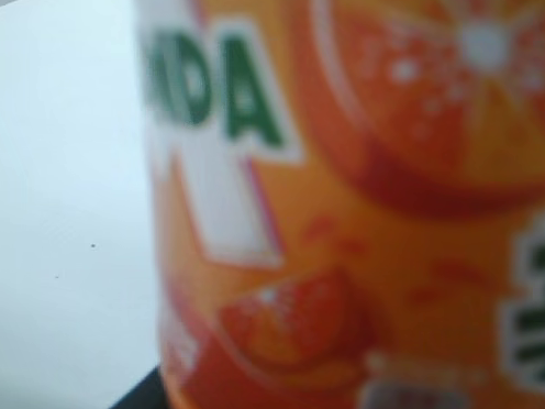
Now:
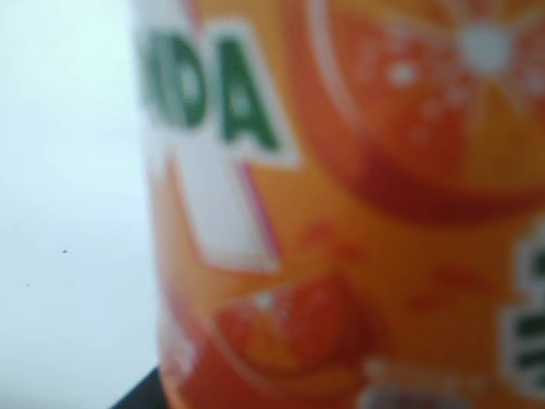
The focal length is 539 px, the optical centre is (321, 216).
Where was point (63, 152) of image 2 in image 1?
[85, 151]
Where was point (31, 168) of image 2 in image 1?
[53, 166]
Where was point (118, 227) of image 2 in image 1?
[136, 226]
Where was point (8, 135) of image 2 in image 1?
[31, 132]
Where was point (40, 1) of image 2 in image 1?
[66, 3]
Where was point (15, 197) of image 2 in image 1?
[37, 193]
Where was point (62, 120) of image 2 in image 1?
[84, 119]
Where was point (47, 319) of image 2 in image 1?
[65, 314]
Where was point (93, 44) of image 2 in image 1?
[118, 47]
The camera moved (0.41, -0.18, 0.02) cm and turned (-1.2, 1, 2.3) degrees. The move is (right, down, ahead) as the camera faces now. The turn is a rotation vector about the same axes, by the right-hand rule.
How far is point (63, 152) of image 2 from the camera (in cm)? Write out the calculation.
In image 1: (85, 151)
Lens distortion: small
Without the rotation = (85, 151) rotated by (1.2, -1, -2.3) degrees = (70, 149)
Disparity in x = 70 − 63 = 7 px, too small to triangulate
Depth by eye ≈ 29.9 cm
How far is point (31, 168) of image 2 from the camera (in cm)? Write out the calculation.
In image 1: (53, 166)
Lens distortion: small
Without the rotation = (53, 166) rotated by (1.2, -1, -2.3) degrees = (39, 165)
Disparity in x = 39 − 31 = 8 px, too small to triangulate
Depth by eye ≈ 28.4 cm
